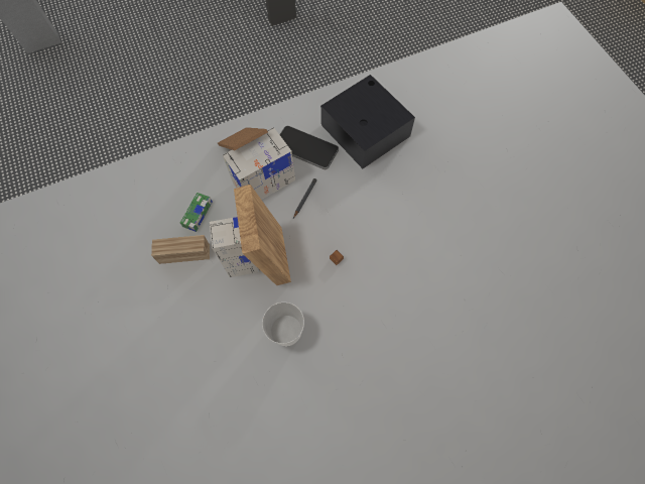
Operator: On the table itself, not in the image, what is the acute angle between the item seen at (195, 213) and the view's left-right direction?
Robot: 69°
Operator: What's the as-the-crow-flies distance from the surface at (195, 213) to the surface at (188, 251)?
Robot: 10.4 centimetres
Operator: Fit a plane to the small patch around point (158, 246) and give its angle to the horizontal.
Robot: 0°
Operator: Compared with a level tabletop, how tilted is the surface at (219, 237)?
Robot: 0°
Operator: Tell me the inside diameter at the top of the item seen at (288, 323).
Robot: 7.7 centimetres
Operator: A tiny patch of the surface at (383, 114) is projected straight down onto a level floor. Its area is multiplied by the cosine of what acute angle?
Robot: 0°
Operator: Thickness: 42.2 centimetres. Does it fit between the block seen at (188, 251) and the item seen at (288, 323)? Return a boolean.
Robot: false
